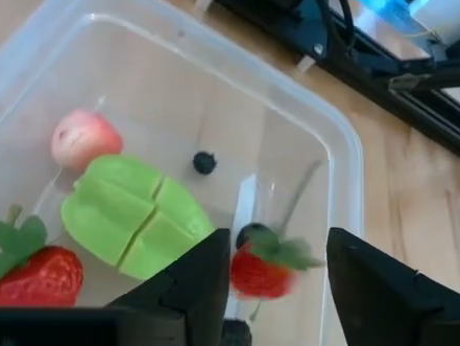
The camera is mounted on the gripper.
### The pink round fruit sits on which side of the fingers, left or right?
left

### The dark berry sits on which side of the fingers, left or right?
left

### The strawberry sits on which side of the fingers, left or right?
left

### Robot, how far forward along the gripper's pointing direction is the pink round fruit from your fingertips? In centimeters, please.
6

